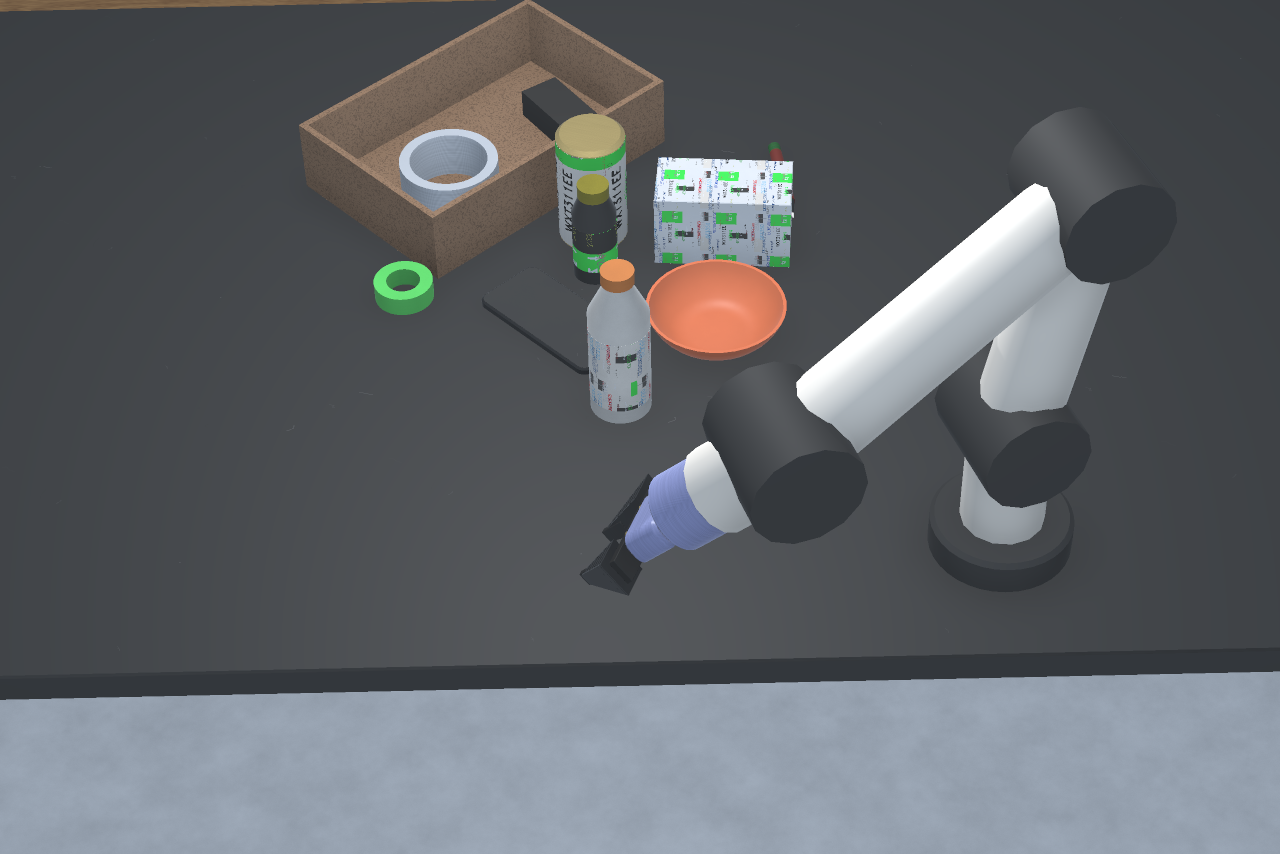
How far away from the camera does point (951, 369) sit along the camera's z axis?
1.951m

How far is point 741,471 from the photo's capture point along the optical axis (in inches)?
75.29

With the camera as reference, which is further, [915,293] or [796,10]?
[796,10]

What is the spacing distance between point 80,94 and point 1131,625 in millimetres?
1237

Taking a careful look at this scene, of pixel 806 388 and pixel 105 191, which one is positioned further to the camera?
pixel 105 191

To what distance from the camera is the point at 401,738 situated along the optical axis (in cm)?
293.4

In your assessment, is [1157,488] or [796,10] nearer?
[1157,488]

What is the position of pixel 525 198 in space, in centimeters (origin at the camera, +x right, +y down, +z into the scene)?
(-11.0, -22.0, 252.2)

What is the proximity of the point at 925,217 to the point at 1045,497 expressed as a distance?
1.614 feet

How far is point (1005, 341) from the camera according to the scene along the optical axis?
2058 millimetres

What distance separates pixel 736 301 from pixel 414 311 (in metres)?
0.302

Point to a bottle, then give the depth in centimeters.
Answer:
[619,346], 227.7 centimeters

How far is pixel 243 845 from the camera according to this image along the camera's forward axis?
2831mm

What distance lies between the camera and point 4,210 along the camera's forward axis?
2.574m

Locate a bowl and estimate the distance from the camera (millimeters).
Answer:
(716, 309), 2445 millimeters

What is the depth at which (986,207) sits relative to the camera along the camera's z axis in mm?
2551

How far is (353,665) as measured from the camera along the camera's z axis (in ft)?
7.030

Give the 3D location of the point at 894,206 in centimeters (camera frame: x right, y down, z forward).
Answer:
(24.9, -21.5, 255.5)

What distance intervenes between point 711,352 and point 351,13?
695mm
